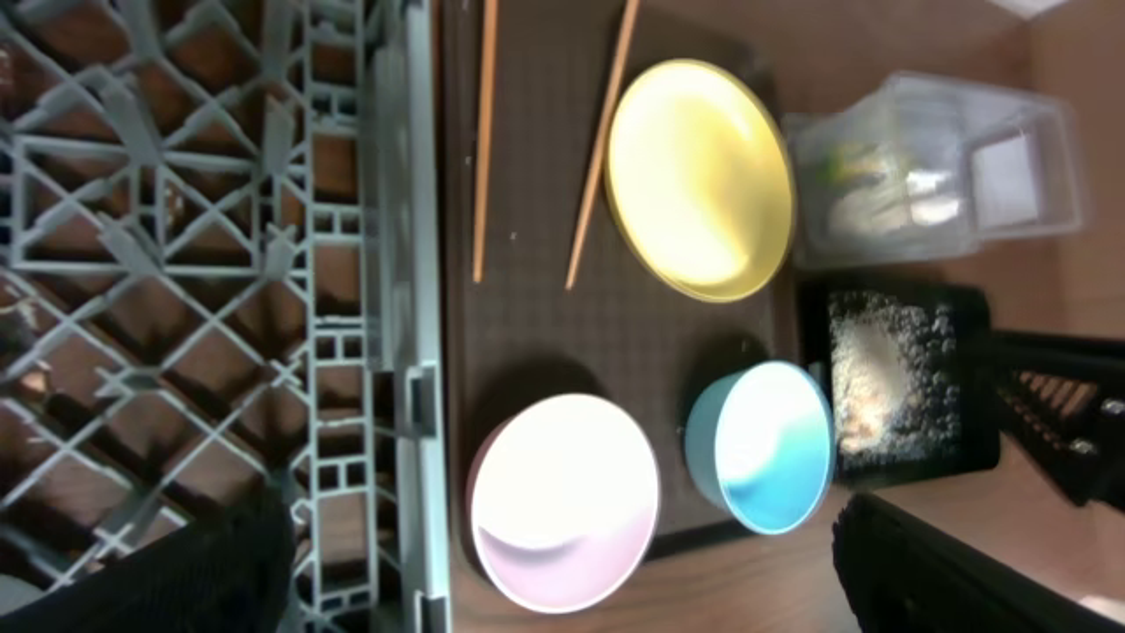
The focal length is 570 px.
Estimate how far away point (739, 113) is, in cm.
45.9
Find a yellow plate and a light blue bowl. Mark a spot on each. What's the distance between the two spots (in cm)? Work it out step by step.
Yellow plate: pixel (696, 160), depth ≈ 44.8 cm
Light blue bowl: pixel (760, 421), depth ≈ 44.6 cm
Gap across the image ≈ 21.0 cm
Depth gap = 44.8 − 44.6 = 0.2 cm
Straight-line distance = √(gap across the image² + depth gap²) = √(21.0² + 0.2²) = 21.0 cm
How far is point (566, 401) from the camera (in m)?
0.334
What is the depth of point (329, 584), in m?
0.292
